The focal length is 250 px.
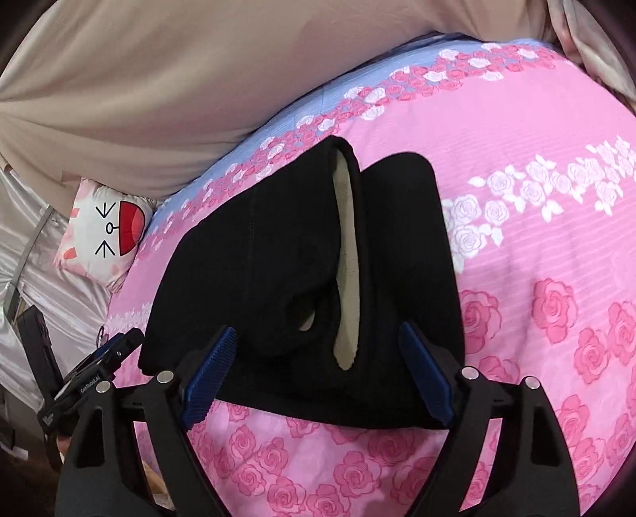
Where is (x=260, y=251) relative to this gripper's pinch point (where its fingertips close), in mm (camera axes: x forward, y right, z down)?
(48, -43, -42)

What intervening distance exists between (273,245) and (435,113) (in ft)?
0.767

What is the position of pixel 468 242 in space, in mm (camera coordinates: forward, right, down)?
(140, 101, -11)

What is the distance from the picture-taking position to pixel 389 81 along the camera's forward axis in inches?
11.89

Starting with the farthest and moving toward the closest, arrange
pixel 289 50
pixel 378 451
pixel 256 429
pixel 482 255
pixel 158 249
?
pixel 158 249 → pixel 289 50 → pixel 256 429 → pixel 482 255 → pixel 378 451

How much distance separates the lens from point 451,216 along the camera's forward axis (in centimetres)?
15.6

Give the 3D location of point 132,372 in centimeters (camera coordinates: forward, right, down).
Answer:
(32.3, -34.4, 21.2)

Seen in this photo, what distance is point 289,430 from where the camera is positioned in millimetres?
142

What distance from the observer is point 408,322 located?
10.3 cm

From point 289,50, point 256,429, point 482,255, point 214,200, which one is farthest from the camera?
point 214,200

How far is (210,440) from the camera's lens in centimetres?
16.7

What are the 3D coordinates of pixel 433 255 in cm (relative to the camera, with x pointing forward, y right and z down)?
(12.0, 6.2, -0.2)

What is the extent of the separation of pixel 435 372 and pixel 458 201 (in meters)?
0.135

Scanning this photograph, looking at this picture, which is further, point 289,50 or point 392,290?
point 289,50

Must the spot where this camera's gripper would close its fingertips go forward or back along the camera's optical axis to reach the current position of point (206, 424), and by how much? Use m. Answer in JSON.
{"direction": "forward", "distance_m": 0.050}

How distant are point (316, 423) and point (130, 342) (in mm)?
193

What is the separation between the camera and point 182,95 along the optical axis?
326 mm

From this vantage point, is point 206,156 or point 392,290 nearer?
point 392,290

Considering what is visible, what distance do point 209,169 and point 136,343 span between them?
527mm

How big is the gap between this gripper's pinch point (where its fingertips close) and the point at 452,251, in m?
0.098

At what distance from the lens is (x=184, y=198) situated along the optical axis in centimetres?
61.0

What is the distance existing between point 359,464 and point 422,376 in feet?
0.270

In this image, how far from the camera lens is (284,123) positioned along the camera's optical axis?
0.430 metres

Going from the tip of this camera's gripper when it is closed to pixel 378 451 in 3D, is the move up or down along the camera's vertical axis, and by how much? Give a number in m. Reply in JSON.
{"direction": "down", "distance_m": 0.076}

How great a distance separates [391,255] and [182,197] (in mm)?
676

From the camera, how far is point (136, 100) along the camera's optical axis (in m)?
0.304
